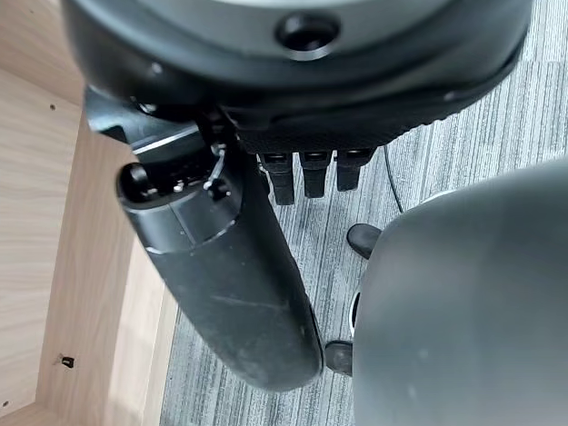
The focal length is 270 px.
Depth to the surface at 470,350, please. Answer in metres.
0.060 metres.
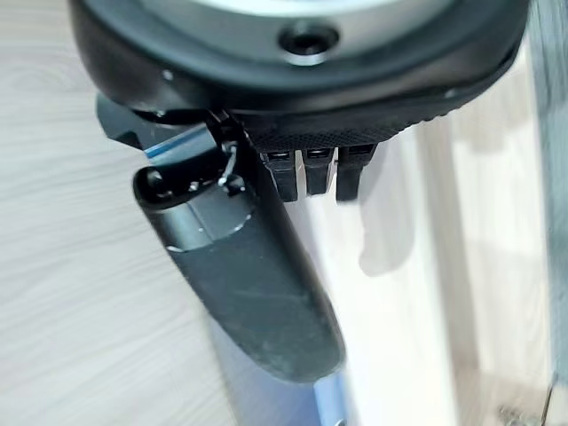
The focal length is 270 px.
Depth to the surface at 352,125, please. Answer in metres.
0.061 metres.
